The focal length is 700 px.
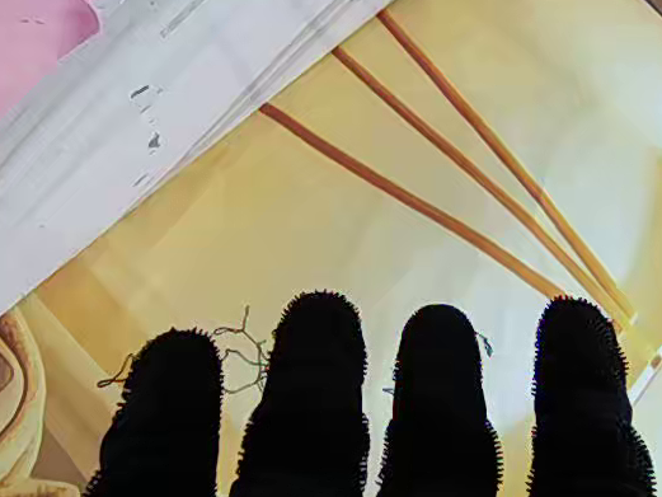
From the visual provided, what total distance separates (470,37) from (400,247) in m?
0.226

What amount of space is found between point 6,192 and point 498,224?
1.275ft

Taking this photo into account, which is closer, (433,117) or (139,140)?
(139,140)

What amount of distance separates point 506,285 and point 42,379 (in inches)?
14.19

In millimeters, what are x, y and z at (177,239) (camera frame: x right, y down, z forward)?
(-117, -7, 557)

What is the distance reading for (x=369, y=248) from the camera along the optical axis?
57.2 cm

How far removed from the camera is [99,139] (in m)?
0.378

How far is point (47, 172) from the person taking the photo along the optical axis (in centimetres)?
36.1

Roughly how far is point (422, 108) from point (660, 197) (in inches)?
9.55

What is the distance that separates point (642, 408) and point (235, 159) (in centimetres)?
40.0

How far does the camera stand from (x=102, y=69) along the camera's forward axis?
310 mm

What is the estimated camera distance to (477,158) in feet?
1.996

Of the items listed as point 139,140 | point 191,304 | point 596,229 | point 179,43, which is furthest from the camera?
point 596,229

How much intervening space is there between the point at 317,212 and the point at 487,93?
0.660 feet

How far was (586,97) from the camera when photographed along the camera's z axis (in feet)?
2.129

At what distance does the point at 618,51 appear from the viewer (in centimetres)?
67.3

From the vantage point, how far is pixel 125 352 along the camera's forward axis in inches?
20.67

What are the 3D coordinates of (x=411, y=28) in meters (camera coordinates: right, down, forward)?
(0.077, -0.206, 0.642)

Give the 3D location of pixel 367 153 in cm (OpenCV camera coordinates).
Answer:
(3.4, -8.3, 59.9)

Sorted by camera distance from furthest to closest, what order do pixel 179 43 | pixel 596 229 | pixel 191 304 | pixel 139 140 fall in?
1. pixel 596 229
2. pixel 191 304
3. pixel 139 140
4. pixel 179 43

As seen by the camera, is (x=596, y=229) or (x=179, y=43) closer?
(x=179, y=43)

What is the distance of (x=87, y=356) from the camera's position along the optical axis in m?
0.521

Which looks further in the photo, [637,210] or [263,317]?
[637,210]
